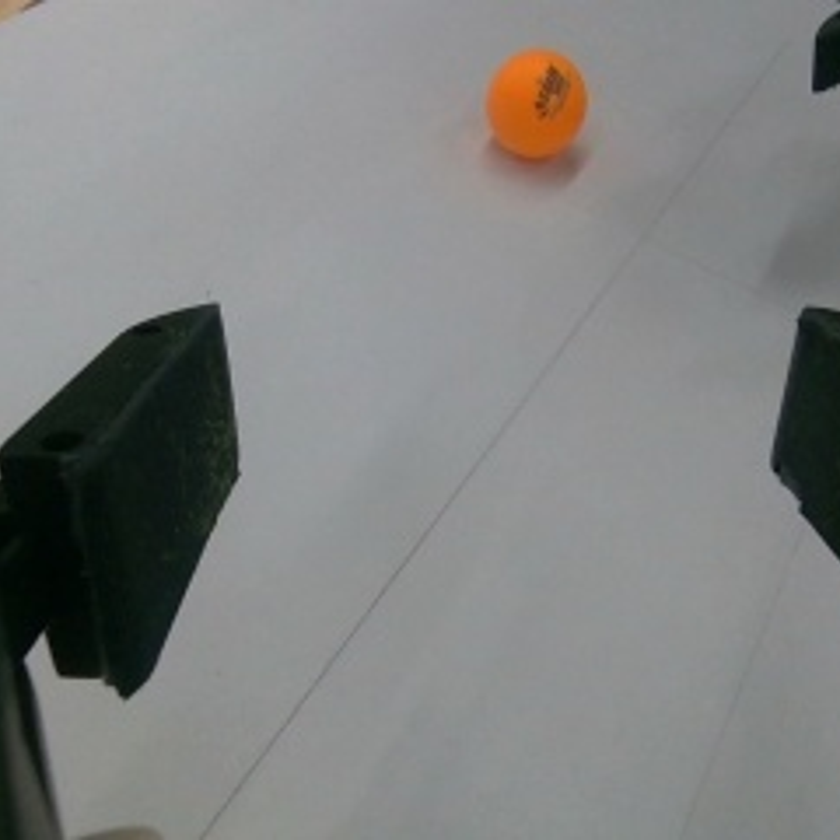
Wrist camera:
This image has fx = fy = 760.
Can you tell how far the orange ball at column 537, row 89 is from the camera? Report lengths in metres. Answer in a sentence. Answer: The camera sees the orange ball at column 537, row 89 at a depth of 0.286 m.
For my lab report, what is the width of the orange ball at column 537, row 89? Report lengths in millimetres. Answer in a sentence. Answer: The real-world width of the orange ball at column 537, row 89 is close to 38 mm.
